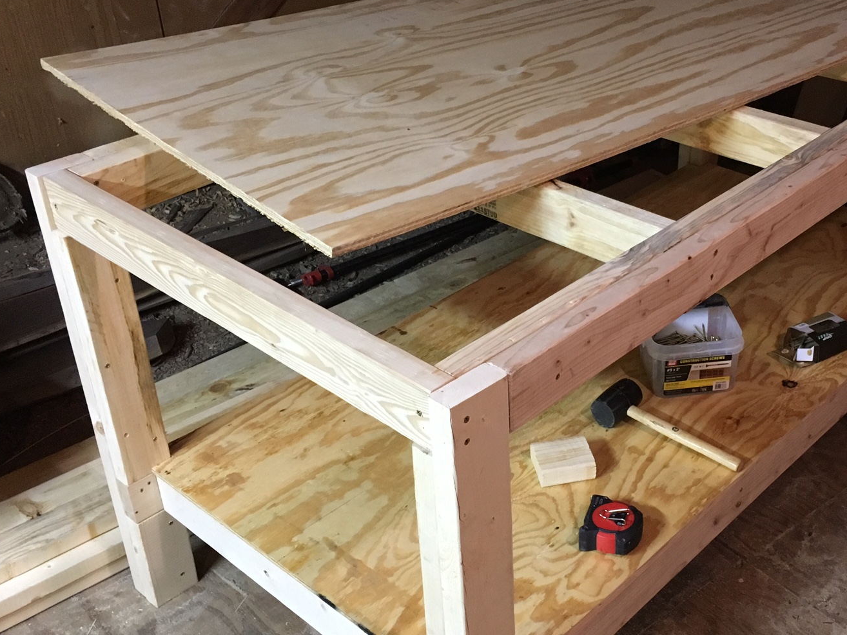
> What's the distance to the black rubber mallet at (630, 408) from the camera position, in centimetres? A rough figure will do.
That's 259 centimetres.
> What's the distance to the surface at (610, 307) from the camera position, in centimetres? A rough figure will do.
That's 184 centimetres.
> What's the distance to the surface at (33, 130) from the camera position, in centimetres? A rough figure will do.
That's 324 centimetres.
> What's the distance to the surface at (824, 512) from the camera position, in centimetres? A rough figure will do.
That's 284 centimetres.
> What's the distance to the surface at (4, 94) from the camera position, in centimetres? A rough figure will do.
That's 315 centimetres.
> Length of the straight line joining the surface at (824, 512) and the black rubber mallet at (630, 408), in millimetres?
About 544 millimetres apart.
